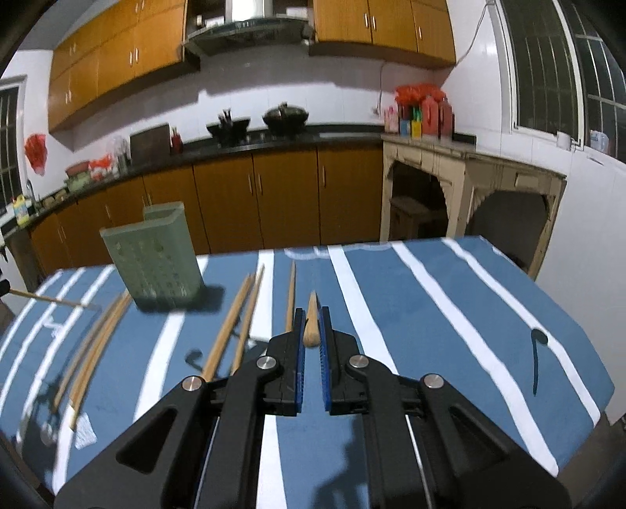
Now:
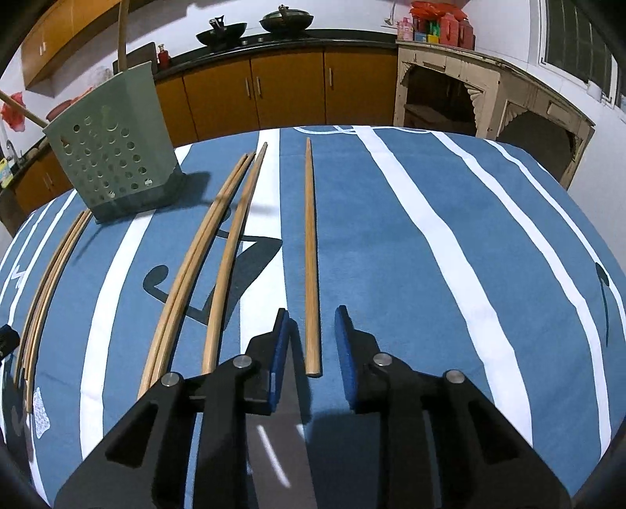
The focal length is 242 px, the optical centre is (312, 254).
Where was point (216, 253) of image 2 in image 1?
[232, 346]
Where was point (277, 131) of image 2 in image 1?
[271, 255]
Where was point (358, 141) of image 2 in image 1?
[330, 265]
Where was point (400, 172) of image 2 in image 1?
[355, 290]
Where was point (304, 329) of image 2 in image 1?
hidden
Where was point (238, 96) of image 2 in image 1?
[242, 191]
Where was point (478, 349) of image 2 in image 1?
hidden
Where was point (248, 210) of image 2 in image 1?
[252, 318]
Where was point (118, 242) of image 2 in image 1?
[160, 329]
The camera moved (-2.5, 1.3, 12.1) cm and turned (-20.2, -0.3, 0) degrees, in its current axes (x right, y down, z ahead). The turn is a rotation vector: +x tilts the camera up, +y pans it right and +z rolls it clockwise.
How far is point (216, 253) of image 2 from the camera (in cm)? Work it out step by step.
In image 1: (232, 346)
Lens distortion: too large to triangulate
Depth by eye: about 16.4 cm
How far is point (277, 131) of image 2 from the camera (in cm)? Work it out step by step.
In image 1: (271, 255)
Lens distortion: too large to triangulate
Depth by eye: about 30.0 cm
